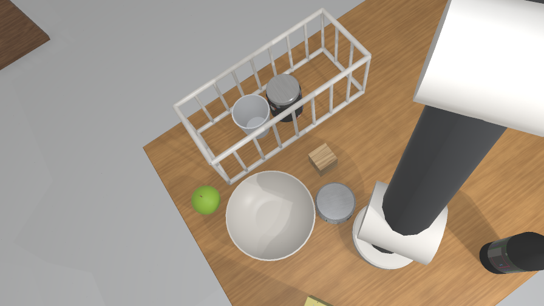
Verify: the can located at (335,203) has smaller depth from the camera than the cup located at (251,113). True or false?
true
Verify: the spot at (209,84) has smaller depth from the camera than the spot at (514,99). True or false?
false
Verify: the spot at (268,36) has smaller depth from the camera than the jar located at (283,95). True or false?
false
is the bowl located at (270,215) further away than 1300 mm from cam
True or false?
false
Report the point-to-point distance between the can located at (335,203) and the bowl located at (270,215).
146 mm
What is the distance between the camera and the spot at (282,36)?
776 mm
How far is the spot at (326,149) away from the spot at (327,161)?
28 mm
